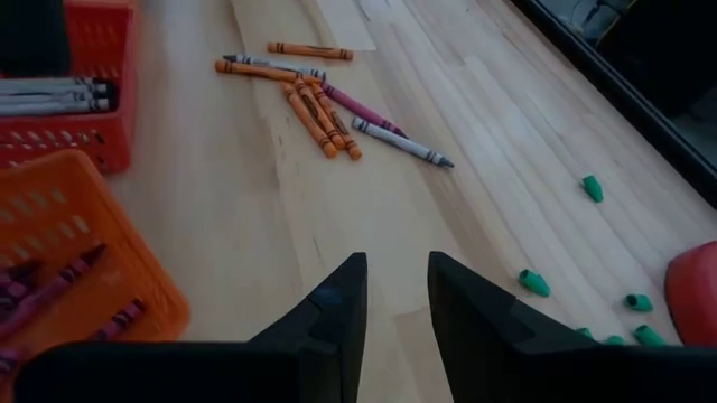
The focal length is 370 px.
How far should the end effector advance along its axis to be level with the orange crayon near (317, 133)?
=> 192 mm
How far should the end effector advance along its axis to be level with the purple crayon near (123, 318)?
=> 55 mm
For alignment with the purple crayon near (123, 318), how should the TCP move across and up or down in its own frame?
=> 131 mm to the left, then 64 mm down
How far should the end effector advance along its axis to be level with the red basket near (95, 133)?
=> 110 mm
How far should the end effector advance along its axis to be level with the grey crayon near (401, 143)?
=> 203 mm
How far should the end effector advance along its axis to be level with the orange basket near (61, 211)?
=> 80 mm
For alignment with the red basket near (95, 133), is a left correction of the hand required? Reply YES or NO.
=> YES
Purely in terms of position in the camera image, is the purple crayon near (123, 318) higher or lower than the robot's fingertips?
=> lower
